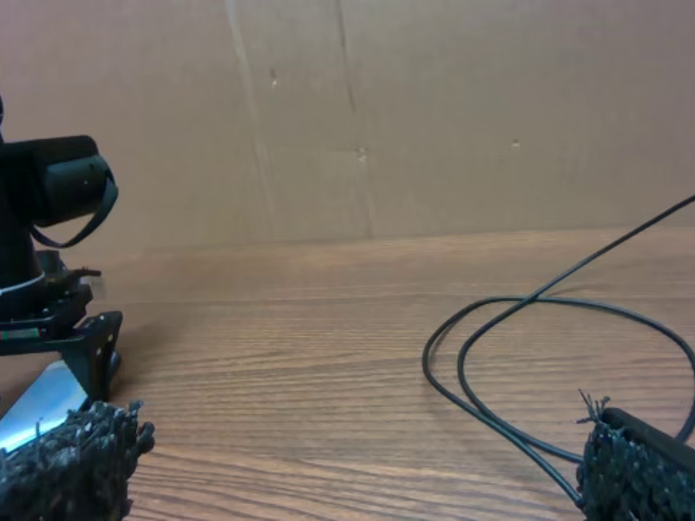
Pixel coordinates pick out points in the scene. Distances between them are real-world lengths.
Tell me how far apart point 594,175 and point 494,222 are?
12.7cm

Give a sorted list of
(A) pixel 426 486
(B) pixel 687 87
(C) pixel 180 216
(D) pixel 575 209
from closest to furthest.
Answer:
(A) pixel 426 486 → (B) pixel 687 87 → (D) pixel 575 209 → (C) pixel 180 216

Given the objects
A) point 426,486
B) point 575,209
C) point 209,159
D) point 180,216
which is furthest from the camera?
point 180,216

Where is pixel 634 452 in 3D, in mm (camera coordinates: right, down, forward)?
(49, 33, 77)

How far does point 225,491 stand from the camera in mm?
311

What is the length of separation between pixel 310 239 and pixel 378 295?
8.12 inches

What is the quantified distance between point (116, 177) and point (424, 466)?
2.059 feet

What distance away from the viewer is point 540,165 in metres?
0.551

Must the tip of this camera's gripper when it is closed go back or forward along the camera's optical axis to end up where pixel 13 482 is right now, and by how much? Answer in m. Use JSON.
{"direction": "back", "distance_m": 0.030}

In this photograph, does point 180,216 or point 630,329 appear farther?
point 180,216

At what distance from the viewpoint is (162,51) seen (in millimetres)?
611

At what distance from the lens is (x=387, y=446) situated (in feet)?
1.046

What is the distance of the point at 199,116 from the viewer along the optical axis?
0.638m

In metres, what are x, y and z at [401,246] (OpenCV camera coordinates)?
(0.071, -0.018, 0.604)

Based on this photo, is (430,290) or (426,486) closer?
(426,486)

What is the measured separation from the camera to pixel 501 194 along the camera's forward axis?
0.577 meters

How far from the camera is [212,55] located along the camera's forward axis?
597mm

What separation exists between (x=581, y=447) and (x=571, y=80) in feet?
1.299

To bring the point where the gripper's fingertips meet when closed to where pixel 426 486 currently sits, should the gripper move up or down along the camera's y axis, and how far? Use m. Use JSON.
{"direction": "down", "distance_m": 0.104}

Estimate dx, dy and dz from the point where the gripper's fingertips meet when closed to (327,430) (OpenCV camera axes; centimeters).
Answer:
(-1.7, 8.9, 24.8)

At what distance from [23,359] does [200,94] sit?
376 mm

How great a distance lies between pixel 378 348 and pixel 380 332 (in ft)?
0.083

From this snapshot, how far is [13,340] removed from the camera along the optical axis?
368 millimetres

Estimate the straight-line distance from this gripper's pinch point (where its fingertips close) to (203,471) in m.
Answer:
0.280

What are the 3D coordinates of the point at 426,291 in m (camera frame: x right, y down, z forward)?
(0.083, 0.033, 0.492)

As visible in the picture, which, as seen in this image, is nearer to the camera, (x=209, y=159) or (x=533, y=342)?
(x=533, y=342)

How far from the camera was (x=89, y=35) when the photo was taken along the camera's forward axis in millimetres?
628
